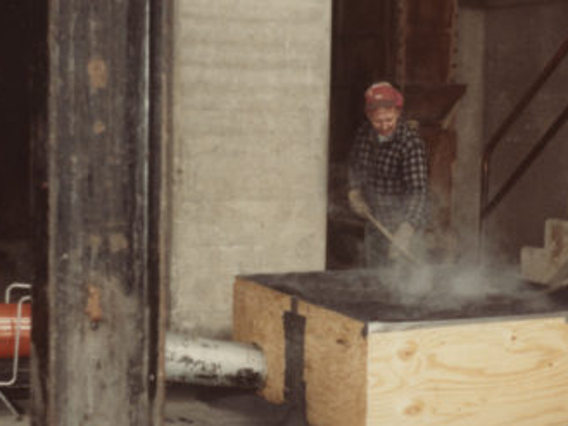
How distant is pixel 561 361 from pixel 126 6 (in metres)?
3.48

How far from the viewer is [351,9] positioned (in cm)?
1211

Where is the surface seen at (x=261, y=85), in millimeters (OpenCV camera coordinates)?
(-158, -900, 7984)

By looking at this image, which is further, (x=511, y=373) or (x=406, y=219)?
(x=406, y=219)

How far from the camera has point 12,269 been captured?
470 inches

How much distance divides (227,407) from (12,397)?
1.29 m

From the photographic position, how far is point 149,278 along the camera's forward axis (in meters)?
3.91

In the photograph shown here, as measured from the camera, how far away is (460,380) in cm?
585

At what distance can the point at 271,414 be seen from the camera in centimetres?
675

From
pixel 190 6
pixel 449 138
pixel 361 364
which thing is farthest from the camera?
pixel 449 138

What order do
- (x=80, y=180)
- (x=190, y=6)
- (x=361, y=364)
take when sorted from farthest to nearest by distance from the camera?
(x=190, y=6) → (x=361, y=364) → (x=80, y=180)

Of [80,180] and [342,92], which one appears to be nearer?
[80,180]

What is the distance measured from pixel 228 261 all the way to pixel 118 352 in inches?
164

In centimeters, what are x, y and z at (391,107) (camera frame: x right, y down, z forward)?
(73, -72, 777)

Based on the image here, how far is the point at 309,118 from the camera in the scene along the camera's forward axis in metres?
8.15

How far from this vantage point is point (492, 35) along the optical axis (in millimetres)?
13535

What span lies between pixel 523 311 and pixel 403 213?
6.55ft

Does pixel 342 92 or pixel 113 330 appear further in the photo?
pixel 342 92

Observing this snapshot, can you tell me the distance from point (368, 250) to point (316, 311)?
2.22m

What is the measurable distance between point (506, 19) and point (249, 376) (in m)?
7.94

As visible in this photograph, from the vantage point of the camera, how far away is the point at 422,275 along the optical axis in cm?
728

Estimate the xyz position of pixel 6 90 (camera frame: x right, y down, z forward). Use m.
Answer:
(-3.27, -1.44, 13.40)

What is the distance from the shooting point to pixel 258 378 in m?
6.68
